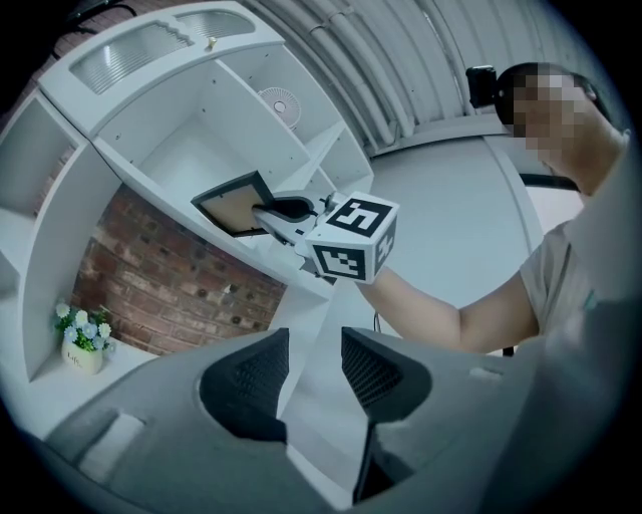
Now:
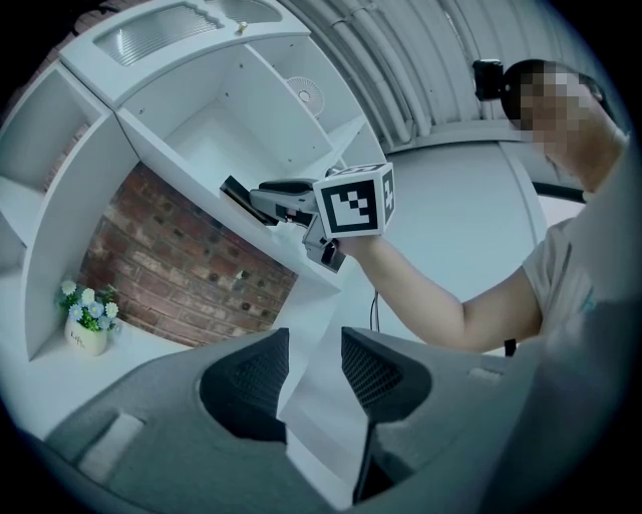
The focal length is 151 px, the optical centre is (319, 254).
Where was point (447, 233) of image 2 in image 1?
[435, 232]
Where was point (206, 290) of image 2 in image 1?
[195, 306]
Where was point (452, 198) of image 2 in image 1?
[439, 197]
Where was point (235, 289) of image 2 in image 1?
[224, 303]
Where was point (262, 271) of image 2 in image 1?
[250, 284]
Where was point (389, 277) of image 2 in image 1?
moved
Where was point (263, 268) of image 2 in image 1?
[251, 281]
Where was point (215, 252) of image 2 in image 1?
[201, 268]
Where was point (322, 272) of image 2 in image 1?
[310, 283]
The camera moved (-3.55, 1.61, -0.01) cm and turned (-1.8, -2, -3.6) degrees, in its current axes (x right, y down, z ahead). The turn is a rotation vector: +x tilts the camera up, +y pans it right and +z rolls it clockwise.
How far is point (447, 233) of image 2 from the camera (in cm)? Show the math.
Match in image 1: (435, 232)
Lens distortion: too large to triangulate
Depth ≈ 65.7 cm
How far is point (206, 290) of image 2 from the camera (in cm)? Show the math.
Match in image 1: (195, 306)
Lens distortion: too large to triangulate
Depth ≈ 46.2 cm
